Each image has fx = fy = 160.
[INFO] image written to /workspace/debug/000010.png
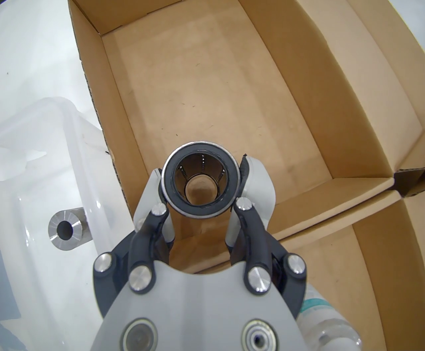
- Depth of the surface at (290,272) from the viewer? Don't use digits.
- six centimetres
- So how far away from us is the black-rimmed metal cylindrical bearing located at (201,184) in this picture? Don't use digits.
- nineteen centimetres
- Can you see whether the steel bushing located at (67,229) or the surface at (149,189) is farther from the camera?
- the steel bushing located at (67,229)
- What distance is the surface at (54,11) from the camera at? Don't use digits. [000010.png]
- twenty-three centimetres
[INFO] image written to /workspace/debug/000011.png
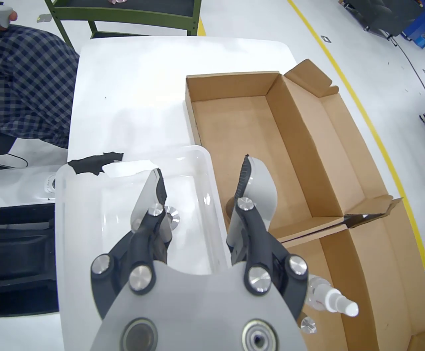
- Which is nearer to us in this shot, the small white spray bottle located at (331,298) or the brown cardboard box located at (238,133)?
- the small white spray bottle
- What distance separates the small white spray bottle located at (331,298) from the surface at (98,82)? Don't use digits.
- fifty-five centimetres
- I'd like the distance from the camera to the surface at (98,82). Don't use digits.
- thirty-five centimetres
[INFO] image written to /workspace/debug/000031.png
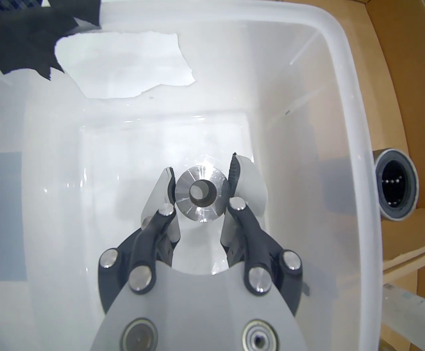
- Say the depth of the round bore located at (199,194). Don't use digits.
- eleven centimetres
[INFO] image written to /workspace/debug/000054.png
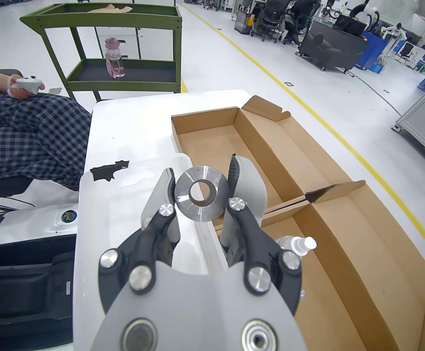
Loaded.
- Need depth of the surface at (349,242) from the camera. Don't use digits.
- twenty-eight centimetres
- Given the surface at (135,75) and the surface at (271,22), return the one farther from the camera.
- the surface at (271,22)
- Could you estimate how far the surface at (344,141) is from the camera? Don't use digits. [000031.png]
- seven centimetres
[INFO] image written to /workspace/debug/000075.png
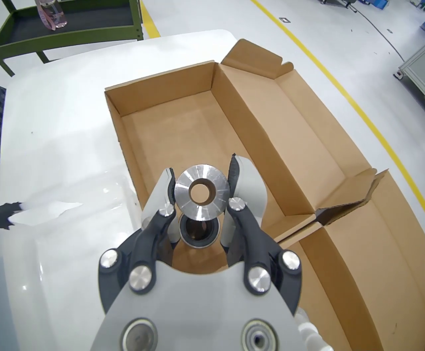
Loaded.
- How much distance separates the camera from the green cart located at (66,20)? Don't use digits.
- seventy-one centimetres
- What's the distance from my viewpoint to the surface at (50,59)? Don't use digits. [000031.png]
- seven centimetres
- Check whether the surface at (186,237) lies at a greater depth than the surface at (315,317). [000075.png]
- no
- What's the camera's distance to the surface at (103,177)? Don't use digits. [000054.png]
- twenty-nine centimetres
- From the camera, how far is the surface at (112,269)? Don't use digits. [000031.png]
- six centimetres
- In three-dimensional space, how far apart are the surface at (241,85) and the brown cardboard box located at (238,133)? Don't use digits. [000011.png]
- eleven centimetres
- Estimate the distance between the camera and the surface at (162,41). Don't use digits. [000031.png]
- eight centimetres
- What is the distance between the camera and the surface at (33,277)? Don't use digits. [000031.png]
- ten centimetres
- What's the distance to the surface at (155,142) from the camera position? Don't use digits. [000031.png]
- sixteen centimetres
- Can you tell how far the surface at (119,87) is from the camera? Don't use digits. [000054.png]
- ninety-one centimetres
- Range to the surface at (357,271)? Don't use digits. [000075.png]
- nineteen centimetres
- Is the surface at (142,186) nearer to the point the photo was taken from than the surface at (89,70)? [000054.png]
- yes
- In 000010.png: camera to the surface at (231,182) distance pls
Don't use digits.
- eleven centimetres
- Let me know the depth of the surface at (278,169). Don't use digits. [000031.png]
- thirteen centimetres
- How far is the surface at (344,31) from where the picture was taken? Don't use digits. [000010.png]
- fifteen centimetres
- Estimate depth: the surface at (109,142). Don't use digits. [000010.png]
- fourteen centimetres
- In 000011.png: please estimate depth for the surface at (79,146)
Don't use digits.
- thirty centimetres
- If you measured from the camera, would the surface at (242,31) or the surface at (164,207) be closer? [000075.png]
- the surface at (164,207)
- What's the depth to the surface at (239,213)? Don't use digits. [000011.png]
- nine centimetres
